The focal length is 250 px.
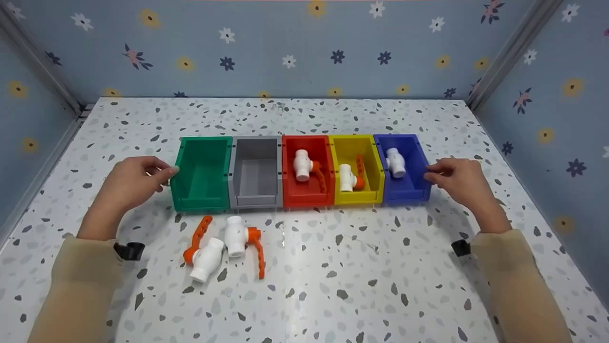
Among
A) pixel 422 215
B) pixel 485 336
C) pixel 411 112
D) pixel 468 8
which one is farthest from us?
pixel 411 112

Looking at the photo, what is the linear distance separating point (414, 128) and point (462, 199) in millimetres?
319

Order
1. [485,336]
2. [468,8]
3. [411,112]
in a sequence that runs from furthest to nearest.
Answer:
[411,112] → [468,8] → [485,336]

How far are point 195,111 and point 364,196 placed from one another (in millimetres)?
514

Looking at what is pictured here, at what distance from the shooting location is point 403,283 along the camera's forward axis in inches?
18.32

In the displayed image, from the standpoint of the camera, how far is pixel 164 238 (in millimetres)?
486

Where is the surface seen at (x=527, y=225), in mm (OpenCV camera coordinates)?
(482, 113, 559)

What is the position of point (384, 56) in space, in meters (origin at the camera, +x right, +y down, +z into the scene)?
(0.202, -0.324, 0.690)

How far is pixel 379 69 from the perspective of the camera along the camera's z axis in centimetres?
72.0

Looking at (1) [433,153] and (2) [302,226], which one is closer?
(2) [302,226]

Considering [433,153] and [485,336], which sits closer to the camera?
[485,336]

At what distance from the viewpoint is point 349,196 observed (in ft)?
1.739

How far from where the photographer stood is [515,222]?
1.845ft

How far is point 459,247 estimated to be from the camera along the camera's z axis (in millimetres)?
477

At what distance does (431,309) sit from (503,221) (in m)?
0.196

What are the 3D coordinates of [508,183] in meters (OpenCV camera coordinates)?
(0.492, 0.023, 0.625)

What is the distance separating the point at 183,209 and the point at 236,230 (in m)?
0.127

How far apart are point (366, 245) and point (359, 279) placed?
69 mm

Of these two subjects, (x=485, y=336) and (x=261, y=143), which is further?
(x=261, y=143)

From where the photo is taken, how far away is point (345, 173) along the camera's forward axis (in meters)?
0.555

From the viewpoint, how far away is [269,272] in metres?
0.463

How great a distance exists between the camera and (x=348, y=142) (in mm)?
621

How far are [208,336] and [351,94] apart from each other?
2.265ft
